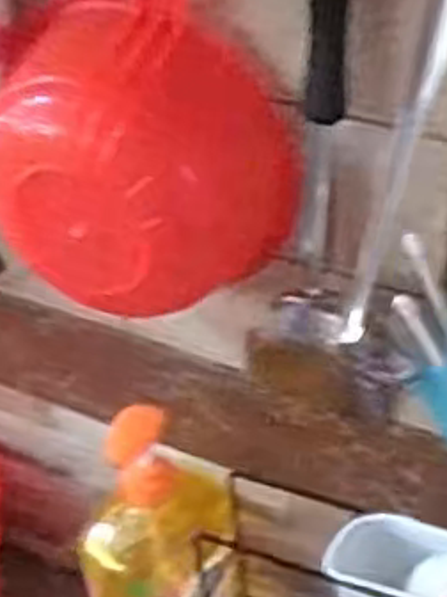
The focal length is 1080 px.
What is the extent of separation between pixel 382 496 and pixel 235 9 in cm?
35.0

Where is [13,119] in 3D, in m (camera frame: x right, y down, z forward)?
(-0.111, -0.093, 0.590)

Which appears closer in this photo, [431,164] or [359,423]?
[431,164]

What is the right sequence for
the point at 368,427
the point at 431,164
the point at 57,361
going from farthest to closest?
the point at 57,361 → the point at 368,427 → the point at 431,164

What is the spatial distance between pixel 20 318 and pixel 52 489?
7.78 inches

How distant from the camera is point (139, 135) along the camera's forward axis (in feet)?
1.834

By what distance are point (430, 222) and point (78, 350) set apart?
1.063ft

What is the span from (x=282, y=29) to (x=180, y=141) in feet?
0.272

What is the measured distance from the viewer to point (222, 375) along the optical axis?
74.5cm

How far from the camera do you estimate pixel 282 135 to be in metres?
0.620

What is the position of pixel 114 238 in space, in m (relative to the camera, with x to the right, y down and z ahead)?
(-0.058, -0.031, 0.585)

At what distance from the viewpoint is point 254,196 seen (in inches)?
24.40

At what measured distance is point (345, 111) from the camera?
559mm

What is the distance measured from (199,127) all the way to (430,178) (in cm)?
12.4

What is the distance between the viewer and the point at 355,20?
0.531 meters

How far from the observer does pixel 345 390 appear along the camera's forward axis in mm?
707

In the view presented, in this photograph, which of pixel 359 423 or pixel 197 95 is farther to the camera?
pixel 359 423

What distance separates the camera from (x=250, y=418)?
0.757 meters

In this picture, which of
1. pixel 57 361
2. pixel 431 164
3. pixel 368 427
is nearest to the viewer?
pixel 431 164

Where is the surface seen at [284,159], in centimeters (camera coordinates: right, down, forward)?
(3.5, -7.8, 62.3)

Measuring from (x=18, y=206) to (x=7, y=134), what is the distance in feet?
0.134

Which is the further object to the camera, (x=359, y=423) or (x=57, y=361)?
(x=57, y=361)

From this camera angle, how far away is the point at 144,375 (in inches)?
30.73
